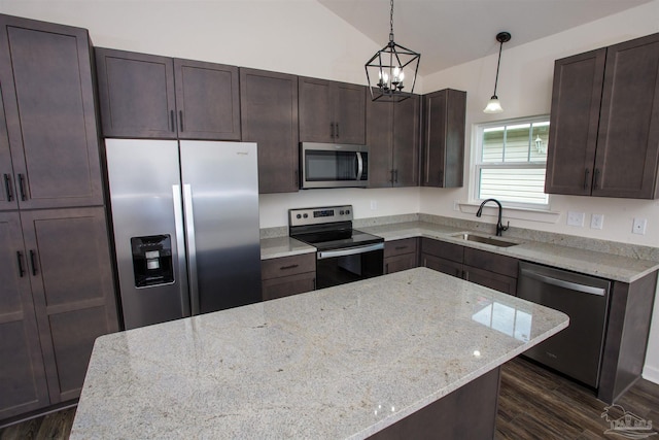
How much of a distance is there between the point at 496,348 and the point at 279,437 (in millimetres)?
796

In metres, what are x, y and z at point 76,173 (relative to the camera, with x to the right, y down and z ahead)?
(-1.50, -0.27, 1.97)

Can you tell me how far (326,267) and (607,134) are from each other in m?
2.24

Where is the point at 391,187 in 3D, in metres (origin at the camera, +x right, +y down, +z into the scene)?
(0.66, -0.35, 3.53)

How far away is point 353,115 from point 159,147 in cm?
179

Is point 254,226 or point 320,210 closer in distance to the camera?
point 254,226

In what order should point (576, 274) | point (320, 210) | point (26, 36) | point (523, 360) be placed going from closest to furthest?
point (26, 36) < point (576, 274) < point (523, 360) < point (320, 210)

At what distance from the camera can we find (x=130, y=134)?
2.22 meters

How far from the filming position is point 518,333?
1256 millimetres

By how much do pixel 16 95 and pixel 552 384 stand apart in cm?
385

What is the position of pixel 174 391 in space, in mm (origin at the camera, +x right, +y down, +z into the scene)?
(-436, 481, 933)

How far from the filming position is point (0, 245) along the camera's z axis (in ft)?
6.07

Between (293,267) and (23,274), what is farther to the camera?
(293,267)

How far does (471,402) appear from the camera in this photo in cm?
139

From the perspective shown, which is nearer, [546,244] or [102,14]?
[102,14]

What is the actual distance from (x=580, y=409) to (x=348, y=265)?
188cm

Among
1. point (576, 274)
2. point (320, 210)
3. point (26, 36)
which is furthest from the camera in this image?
point (320, 210)

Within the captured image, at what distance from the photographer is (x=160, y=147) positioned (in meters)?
2.09

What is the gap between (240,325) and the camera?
133 centimetres

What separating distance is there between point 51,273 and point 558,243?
12.3 ft

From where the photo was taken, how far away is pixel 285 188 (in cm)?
288

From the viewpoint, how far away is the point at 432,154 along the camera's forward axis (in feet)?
11.6

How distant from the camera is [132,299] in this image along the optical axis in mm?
2170
